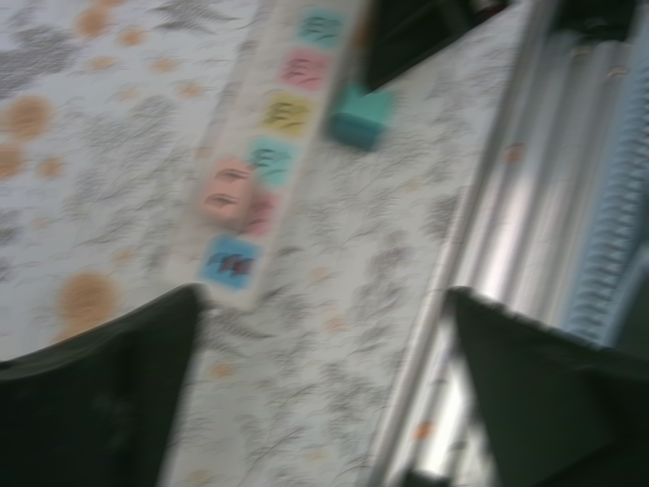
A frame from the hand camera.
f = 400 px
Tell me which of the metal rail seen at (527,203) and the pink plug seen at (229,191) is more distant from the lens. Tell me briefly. The metal rail is more distant.
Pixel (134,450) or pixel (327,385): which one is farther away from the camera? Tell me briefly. Pixel (327,385) is the farther one.
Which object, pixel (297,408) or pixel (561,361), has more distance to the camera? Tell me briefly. It would be pixel (297,408).
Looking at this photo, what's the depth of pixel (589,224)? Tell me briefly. Estimated at 33.4 centimetres.
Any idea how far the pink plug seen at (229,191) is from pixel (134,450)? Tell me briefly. Straight line: 18.1 centimetres.
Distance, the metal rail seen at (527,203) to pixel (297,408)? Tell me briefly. Just about 25.5 centimetres.
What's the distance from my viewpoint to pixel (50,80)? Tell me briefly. 35.2 centimetres.
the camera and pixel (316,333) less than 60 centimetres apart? Yes.
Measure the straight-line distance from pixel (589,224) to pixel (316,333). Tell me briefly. My estimate is 24.8 centimetres.
